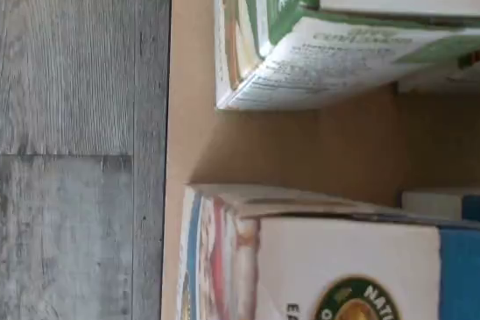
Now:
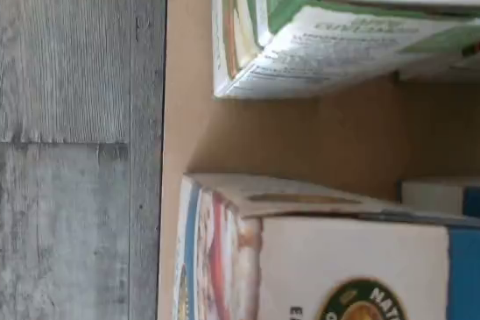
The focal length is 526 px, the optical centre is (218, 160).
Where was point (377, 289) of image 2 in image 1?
[370, 287]
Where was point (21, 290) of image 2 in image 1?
[25, 301]
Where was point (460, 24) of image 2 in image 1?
[451, 34]
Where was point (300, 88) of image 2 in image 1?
[300, 99]
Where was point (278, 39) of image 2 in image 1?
[278, 50]
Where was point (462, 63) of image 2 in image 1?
[459, 75]
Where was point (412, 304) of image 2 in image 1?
[406, 302]
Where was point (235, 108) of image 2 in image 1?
[237, 120]
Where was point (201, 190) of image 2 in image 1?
[203, 198]
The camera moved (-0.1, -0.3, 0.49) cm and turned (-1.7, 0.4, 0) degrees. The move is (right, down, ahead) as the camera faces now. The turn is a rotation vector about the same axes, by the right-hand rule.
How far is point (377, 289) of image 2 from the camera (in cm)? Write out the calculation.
In image 1: (370, 287)
Lens distortion: small
Corrected for the turn = (370, 287) rotated by (1.7, -0.4, 0) degrees = (365, 270)
Disparity in y = 270 - 289 = -19 px
Pixels from centre = 270 - 160 = 110 px
Depth = (focal length * move down - pixels from centre * move ahead) / disparity = (526 * (-0.3) - 110 * 0.49) / (-19) = (-157.8 - 53.9) / (-19) = -211.7 / (-19) = 11.1 cm
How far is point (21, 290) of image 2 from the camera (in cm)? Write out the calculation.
In image 1: (25, 301)
Lens distortion: small
Corrected for the turn = (25, 301) rotated by (1.7, -0.4, 0) degrees = (22, 285)
Disparity in y = 285 - 290 = -5 px, too small to triangulate
Depth ~ 38.3 cm
